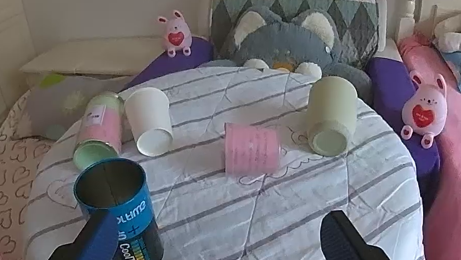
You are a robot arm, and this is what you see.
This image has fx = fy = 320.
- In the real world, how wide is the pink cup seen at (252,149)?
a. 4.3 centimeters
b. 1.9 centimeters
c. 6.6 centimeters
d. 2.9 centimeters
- c.
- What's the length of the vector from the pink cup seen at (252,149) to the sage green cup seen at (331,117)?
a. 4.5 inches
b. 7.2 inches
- a.
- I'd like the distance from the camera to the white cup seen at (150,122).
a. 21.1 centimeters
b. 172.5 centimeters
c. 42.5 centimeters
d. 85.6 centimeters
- c.
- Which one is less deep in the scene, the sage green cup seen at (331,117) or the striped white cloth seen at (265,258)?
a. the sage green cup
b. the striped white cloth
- b.
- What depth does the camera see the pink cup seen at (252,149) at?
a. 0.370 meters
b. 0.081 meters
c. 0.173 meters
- a.
